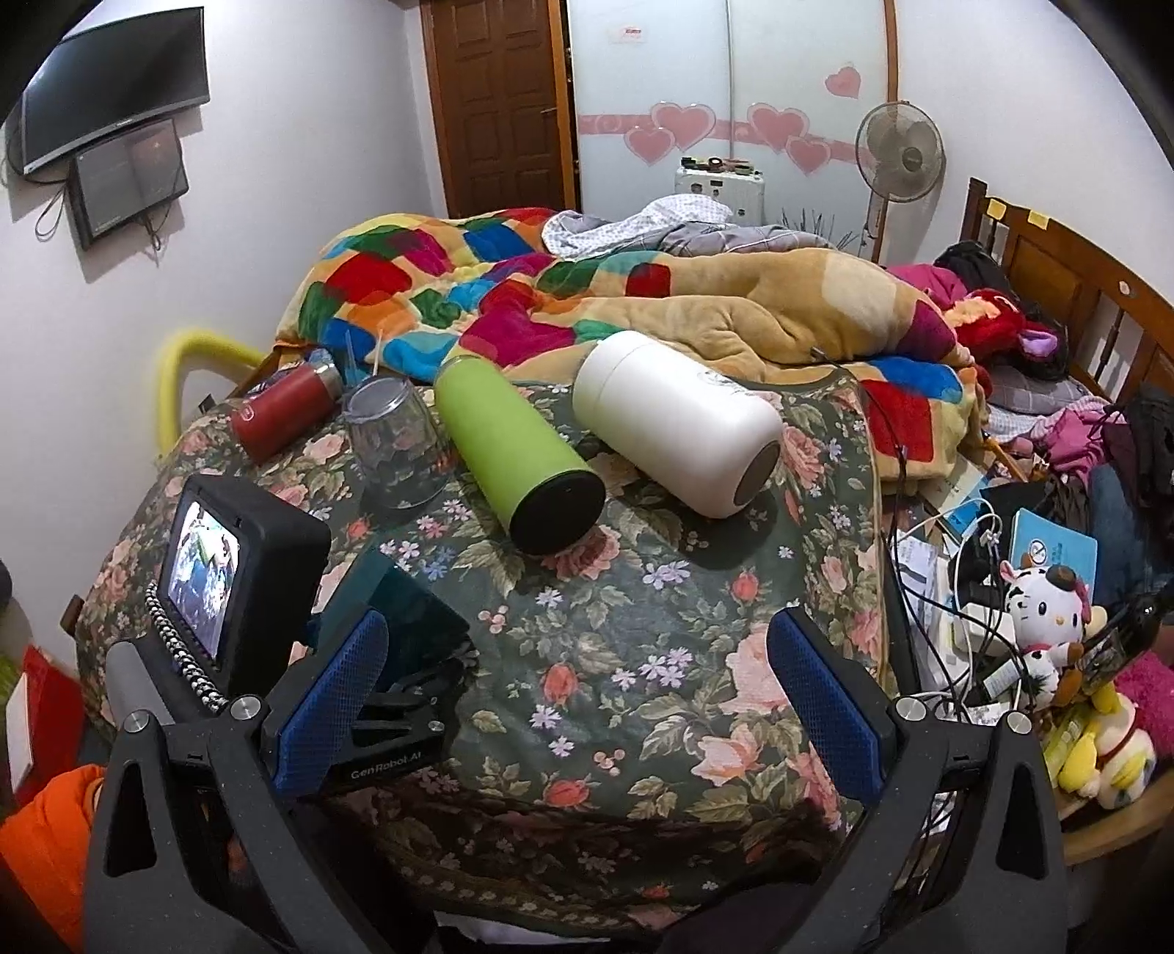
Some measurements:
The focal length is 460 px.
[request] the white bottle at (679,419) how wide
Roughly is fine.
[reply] 77mm.
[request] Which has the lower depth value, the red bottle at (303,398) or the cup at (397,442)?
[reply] The cup.
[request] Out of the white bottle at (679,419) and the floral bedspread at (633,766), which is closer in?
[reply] The floral bedspread.
